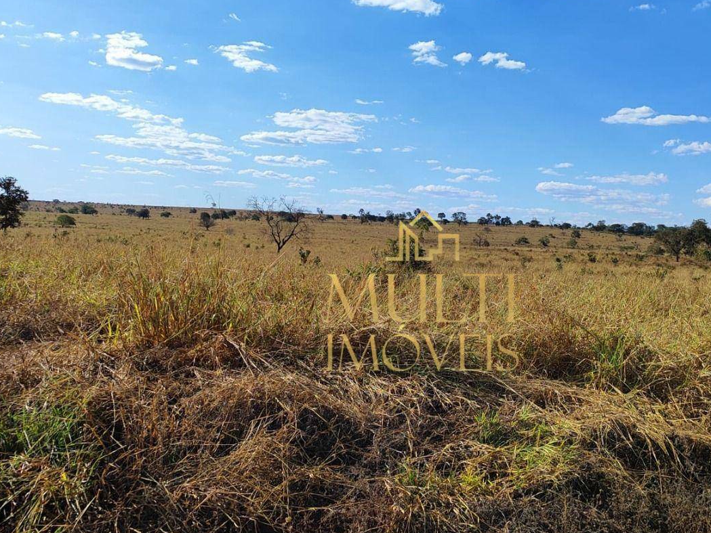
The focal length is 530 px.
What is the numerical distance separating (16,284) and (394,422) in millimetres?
4334

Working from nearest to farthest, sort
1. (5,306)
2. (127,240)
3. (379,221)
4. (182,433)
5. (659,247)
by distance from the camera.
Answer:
(182,433), (5,306), (127,240), (659,247), (379,221)

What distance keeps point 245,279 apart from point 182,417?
6.07 feet

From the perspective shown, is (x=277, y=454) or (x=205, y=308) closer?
(x=277, y=454)

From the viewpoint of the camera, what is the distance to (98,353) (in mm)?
4194

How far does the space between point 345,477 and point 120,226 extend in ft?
143

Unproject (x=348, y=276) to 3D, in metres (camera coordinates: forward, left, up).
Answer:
(6.14, 0.07, -0.12)

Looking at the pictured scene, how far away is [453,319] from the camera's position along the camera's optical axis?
553 centimetres

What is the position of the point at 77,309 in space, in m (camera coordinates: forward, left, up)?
(5.06, 2.54, -0.40)

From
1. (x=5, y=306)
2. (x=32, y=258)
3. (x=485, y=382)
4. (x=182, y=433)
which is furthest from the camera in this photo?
(x=32, y=258)

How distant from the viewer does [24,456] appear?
10.8 feet

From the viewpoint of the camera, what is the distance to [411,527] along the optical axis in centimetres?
298

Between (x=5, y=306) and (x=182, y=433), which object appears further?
(x=5, y=306)

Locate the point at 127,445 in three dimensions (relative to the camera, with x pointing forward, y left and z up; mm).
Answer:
(3465, 1429, -1132)

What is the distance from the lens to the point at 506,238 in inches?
2011

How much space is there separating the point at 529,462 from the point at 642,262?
3087cm

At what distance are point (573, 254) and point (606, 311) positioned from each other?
1165 inches

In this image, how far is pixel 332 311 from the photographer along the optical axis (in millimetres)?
4993

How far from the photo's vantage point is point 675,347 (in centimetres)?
480

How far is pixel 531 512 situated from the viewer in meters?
3.02

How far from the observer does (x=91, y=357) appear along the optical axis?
4.15m

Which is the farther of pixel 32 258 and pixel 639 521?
pixel 32 258

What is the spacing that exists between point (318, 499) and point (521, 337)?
8.19 ft
